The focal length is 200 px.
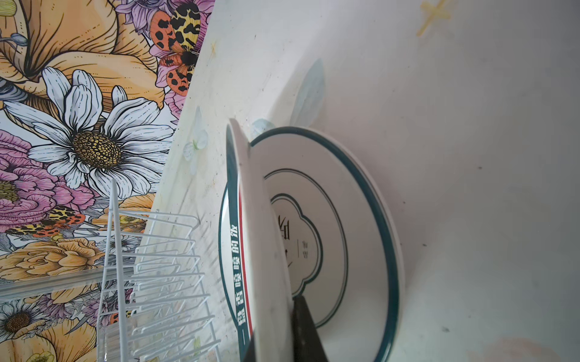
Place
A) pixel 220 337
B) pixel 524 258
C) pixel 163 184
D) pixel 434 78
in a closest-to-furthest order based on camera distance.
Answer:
pixel 524 258 < pixel 434 78 < pixel 220 337 < pixel 163 184

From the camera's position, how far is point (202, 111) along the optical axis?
1.122 feet

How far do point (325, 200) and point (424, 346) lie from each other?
0.090 metres

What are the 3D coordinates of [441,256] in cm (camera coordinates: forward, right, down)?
(10.5, 8.2, 3.2)

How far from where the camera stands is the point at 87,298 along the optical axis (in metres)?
0.769

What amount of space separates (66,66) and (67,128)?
12.1cm

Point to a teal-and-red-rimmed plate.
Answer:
[251,219]

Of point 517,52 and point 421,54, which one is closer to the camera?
point 517,52

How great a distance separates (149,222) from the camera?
2.064 feet

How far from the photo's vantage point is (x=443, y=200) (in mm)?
105

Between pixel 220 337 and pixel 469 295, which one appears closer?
pixel 469 295

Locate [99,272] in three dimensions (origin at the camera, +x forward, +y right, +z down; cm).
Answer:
(81.4, -74.5, 30.5)

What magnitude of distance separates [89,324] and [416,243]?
1.086 metres

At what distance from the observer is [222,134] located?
287mm

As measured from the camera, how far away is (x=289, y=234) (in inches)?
6.10

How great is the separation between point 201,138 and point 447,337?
1.186ft

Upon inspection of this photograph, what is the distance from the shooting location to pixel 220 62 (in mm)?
299

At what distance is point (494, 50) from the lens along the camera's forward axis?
93 millimetres
